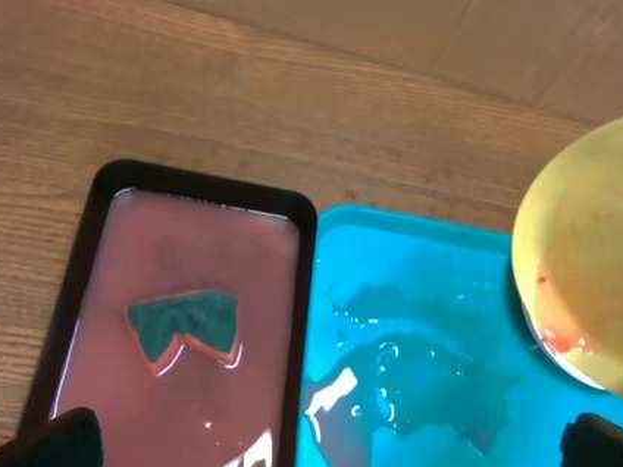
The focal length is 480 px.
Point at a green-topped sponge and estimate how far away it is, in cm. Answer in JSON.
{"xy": [182, 320], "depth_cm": 39.3}
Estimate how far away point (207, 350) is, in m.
0.39
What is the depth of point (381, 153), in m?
0.52
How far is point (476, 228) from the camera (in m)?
0.50
